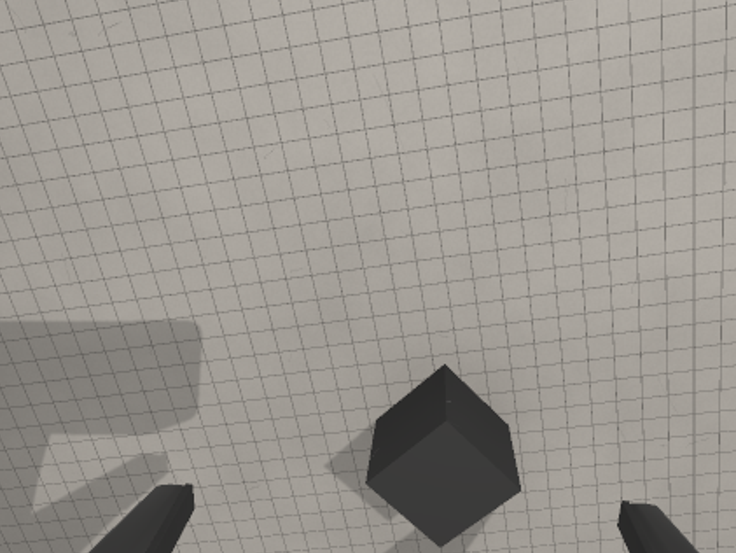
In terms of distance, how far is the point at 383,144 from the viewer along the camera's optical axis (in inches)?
6.48

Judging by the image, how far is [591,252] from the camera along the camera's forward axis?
0.169 m

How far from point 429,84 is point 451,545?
0.159m

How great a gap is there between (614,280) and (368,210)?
7.7 centimetres

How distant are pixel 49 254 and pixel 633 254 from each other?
0.177 m

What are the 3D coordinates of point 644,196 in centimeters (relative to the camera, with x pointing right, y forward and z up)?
(7.9, 16.1, 2.3)

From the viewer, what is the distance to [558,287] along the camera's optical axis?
17.4 cm

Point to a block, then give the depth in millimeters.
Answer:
[443, 457], 162 millimeters

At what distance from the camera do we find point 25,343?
201 millimetres

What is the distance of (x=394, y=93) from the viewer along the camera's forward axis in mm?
160

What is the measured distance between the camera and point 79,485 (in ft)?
0.722

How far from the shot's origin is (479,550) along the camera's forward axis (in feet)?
0.696

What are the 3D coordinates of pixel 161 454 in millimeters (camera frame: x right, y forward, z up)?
(-71, 211, -61)

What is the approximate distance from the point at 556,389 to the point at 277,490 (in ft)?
0.341

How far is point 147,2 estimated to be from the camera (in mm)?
159
